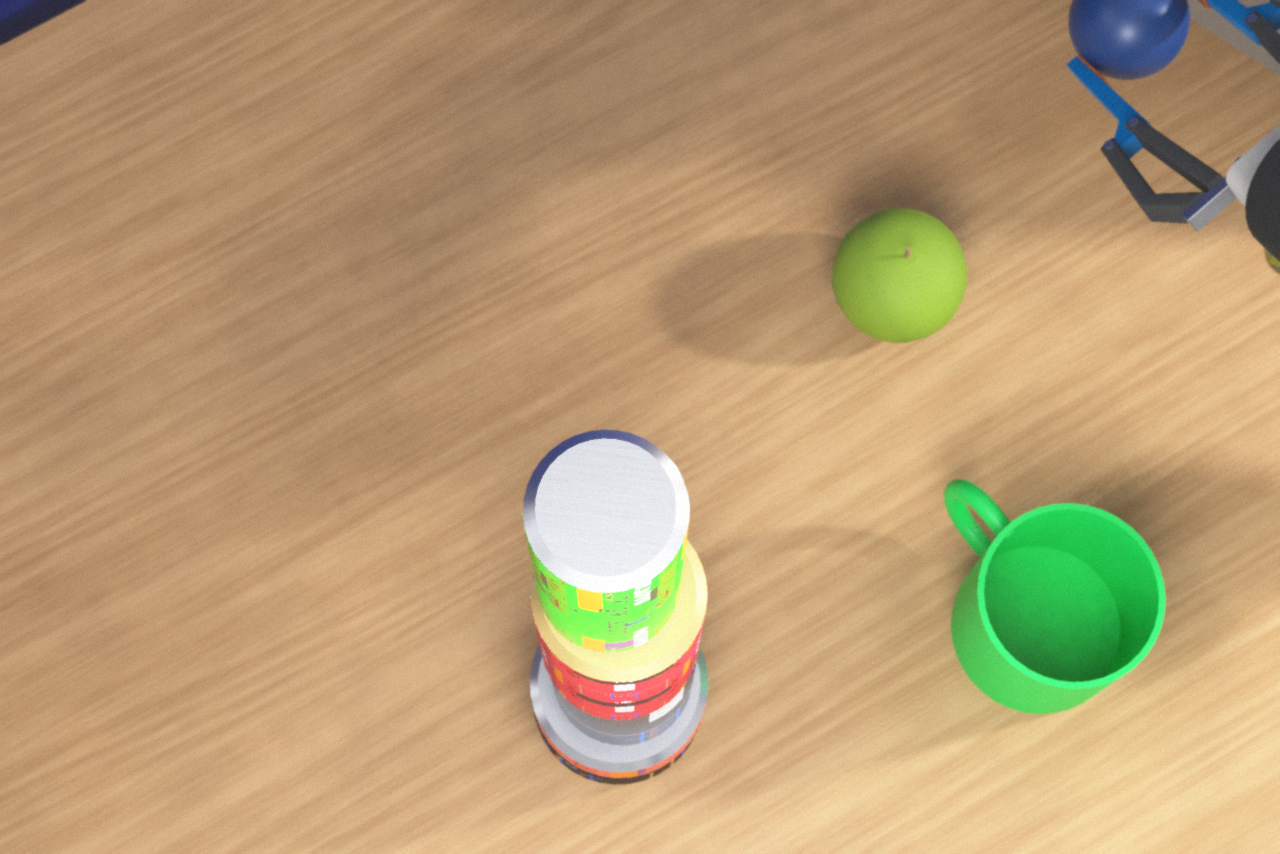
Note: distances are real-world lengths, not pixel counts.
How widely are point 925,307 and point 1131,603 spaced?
7.02 inches

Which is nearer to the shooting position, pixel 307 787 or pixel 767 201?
pixel 307 787

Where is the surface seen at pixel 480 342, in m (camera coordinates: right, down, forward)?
(-0.083, -0.044, 1.220)

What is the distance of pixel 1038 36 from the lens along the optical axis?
1265 mm

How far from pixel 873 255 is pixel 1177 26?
186 mm

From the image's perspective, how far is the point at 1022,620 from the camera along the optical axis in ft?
3.877

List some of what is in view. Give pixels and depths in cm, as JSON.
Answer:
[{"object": "can", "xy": [607, 538], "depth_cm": 73.8}]

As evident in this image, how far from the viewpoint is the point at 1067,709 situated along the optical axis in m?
1.171

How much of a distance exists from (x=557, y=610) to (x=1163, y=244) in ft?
1.801

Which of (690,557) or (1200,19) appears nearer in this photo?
(690,557)

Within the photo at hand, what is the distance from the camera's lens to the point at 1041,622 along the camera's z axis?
46.52 inches

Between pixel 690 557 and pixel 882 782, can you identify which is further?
pixel 882 782

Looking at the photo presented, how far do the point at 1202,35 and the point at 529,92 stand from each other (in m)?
0.366

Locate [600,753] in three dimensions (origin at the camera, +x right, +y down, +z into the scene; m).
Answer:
(-0.019, 0.154, 1.098)

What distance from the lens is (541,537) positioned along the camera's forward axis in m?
0.738

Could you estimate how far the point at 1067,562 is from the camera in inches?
46.82

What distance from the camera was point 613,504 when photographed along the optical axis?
2.430 feet

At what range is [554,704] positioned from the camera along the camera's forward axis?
1104mm
